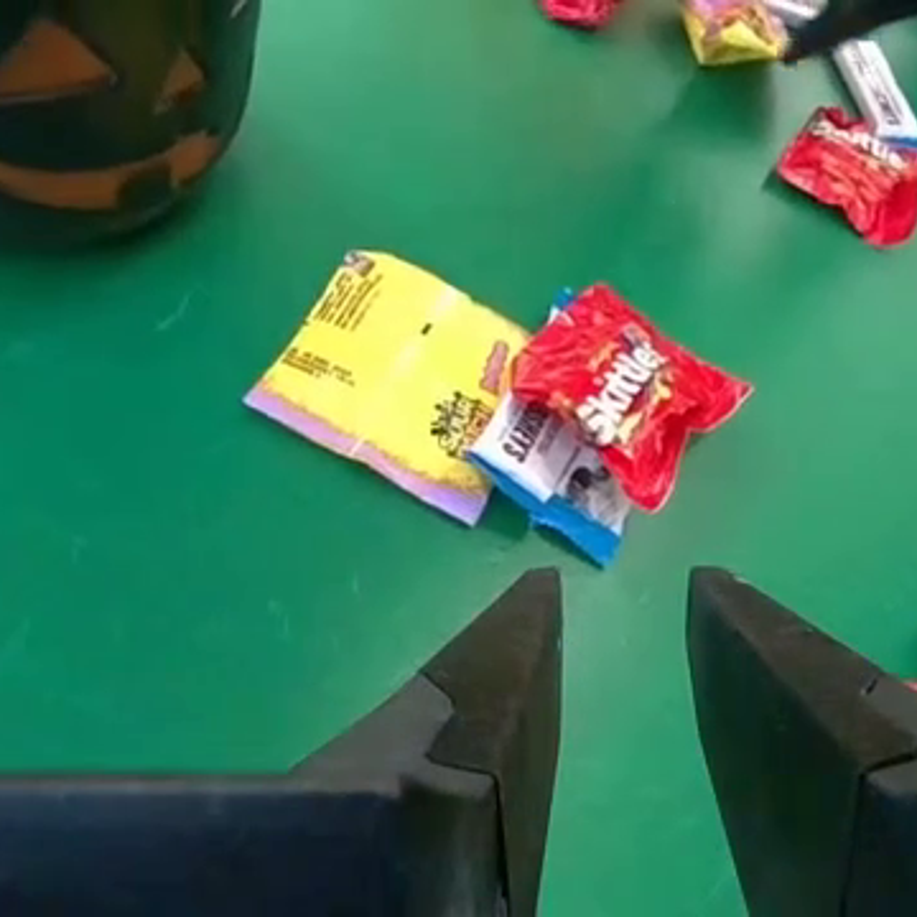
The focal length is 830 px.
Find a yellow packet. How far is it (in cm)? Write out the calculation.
Location: (385, 380)
Edge pixels: (304, 321), (488, 420)
Size in pixels = sqrt((488 - 304)**2 + (420 - 321)**2) = 209 px
True size ~ 7.0 cm
Depth = focal length * true size / size in pixels = 830 * 7.0 / 209 = 27.8 cm
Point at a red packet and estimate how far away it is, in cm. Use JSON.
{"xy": [862, 174], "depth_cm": 40.2}
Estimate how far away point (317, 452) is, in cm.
26.4
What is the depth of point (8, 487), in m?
0.230
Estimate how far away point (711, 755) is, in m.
0.095
